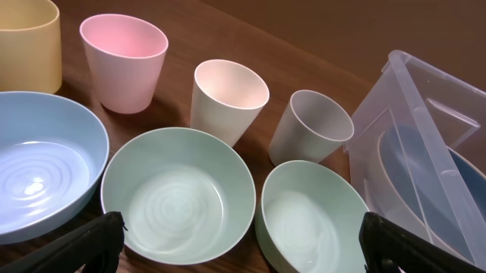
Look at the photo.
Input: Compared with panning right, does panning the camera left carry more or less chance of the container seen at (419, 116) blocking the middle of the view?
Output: less
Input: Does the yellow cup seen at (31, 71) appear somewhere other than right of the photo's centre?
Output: yes
